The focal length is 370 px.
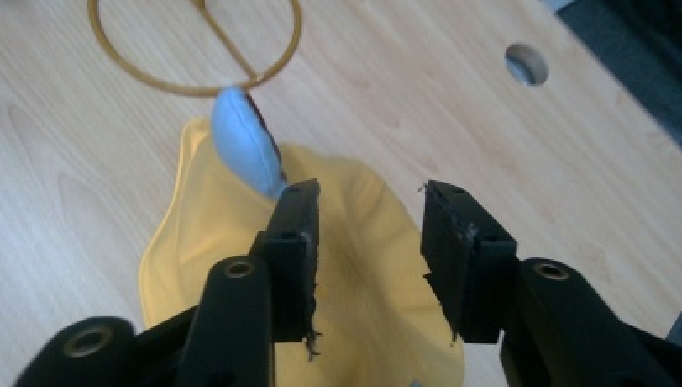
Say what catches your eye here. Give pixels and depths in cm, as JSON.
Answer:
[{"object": "hat", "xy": [188, 271], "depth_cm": 22.6}]

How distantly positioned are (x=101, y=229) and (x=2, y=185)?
0.064 m

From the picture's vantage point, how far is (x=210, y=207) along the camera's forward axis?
0.240 metres

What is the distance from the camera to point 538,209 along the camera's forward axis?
1.040 feet

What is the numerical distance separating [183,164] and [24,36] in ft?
0.476

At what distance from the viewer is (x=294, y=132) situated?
0.281 m

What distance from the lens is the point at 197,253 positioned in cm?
23.0

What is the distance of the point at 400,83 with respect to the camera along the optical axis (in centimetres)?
32.2

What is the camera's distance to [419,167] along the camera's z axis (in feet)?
0.986

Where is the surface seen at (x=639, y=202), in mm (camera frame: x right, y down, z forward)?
(282, 9, 347)

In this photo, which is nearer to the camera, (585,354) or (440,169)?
(585,354)

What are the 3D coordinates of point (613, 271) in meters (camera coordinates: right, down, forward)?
(0.236, 0.067, 0.316)

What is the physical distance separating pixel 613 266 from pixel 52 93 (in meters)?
0.460

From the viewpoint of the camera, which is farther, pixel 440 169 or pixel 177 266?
pixel 440 169

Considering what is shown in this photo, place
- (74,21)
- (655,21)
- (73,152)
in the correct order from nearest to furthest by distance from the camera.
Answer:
(73,152) < (74,21) < (655,21)

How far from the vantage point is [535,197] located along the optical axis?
0.320 m

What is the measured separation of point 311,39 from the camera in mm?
312

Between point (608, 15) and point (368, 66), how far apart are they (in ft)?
5.229
